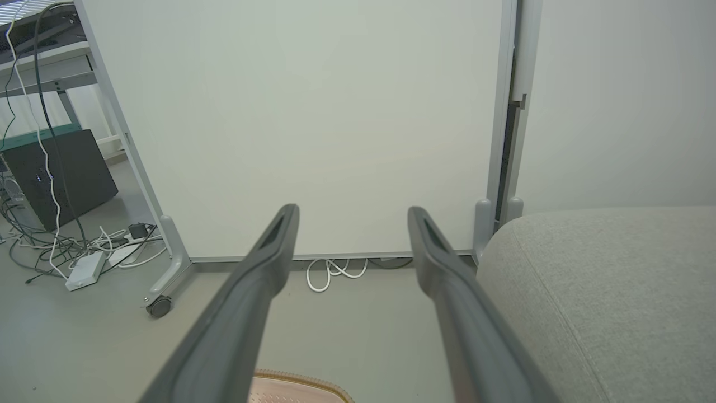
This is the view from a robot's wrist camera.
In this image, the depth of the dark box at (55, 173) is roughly 1456 mm.
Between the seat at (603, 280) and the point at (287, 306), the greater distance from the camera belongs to the point at (287, 306).
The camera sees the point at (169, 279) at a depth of 836 mm.
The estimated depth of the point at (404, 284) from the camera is 813 mm.
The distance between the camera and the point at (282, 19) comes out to 587 mm.
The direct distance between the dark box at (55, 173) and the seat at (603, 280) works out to 2305 mm.
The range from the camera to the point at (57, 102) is 1722 mm.
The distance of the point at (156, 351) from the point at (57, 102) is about 2100 mm.
